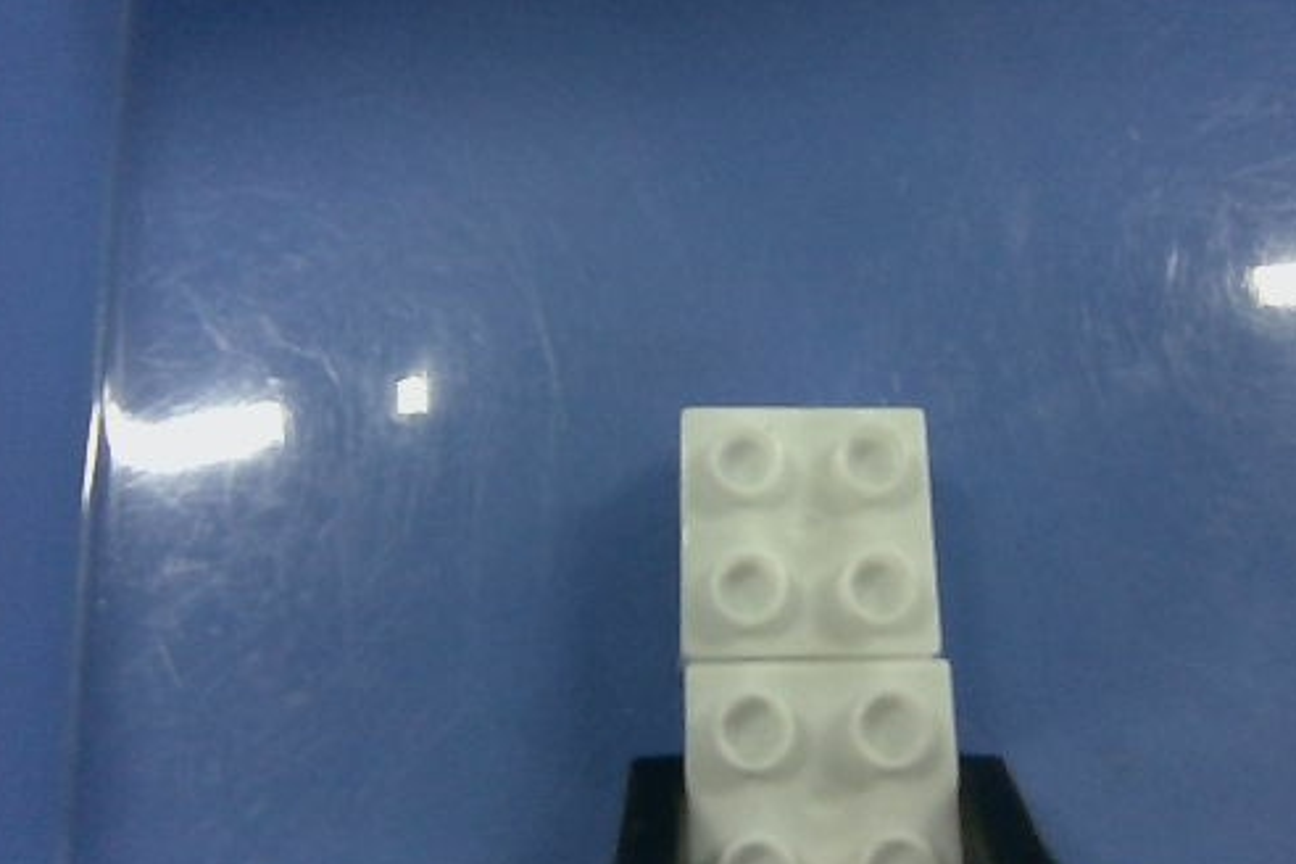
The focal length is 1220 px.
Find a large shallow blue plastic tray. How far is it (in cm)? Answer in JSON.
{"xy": [583, 101], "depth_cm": 19.5}
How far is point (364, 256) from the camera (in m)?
0.184
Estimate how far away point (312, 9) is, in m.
0.198
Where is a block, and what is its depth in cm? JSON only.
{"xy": [807, 504], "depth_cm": 15.3}
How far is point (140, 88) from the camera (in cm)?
19.1
